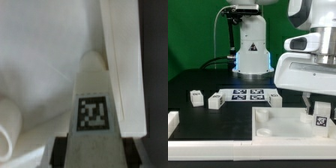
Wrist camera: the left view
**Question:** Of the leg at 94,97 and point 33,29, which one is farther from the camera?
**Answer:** Point 33,29

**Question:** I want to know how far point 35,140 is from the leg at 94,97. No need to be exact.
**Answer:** ~92 millimetres

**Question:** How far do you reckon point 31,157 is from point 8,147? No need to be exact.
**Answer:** ~28 millimetres

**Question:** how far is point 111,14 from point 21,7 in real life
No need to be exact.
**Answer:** ~89 millimetres

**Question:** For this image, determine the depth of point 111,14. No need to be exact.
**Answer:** ~91 millimetres

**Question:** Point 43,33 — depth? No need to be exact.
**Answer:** ~124 millimetres

